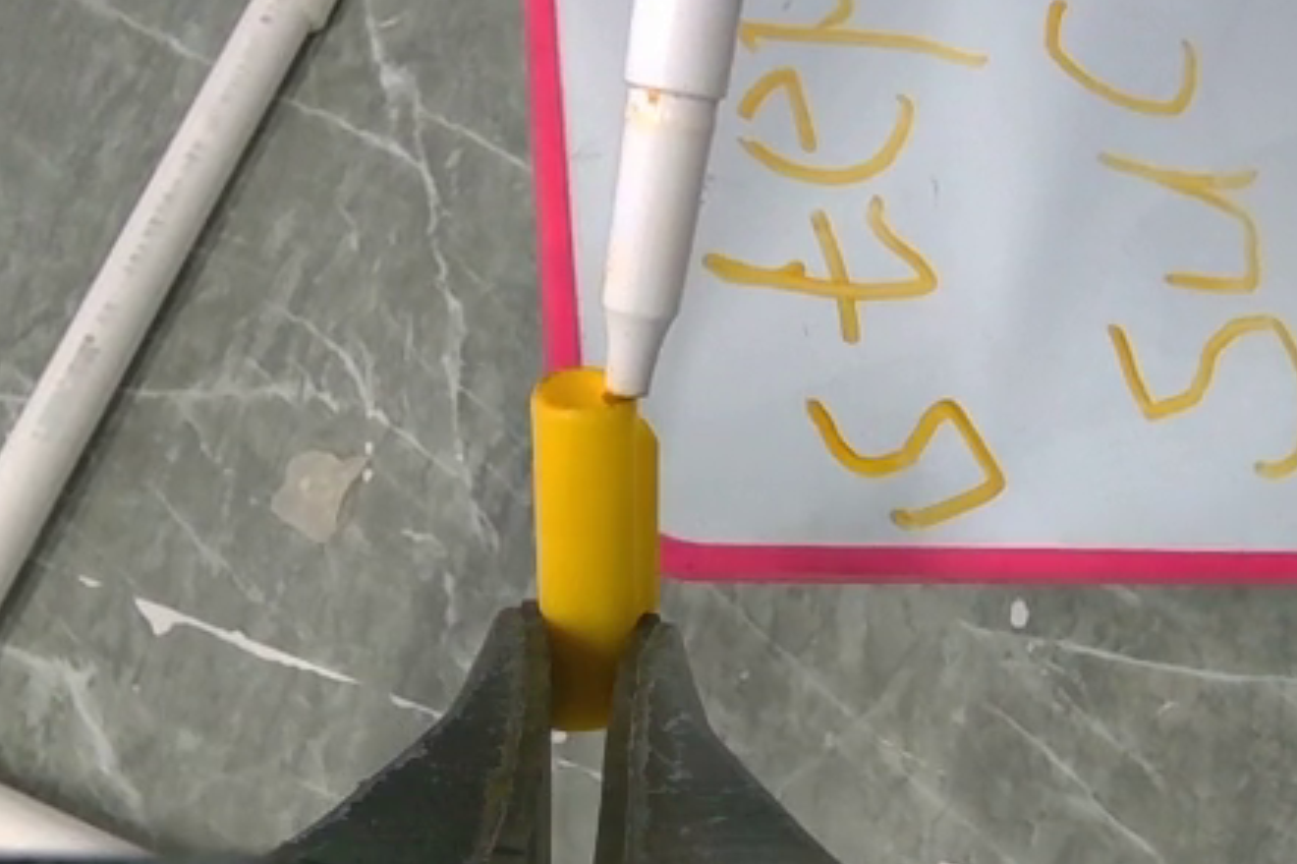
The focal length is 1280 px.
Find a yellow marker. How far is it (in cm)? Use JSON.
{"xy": [593, 452], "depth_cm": 12.9}
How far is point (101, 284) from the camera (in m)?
0.488
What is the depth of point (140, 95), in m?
0.563
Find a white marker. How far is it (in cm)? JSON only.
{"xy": [682, 30], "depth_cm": 11.1}
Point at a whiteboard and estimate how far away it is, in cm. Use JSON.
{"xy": [1210, 343], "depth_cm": 27.9}
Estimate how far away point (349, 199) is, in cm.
50.2
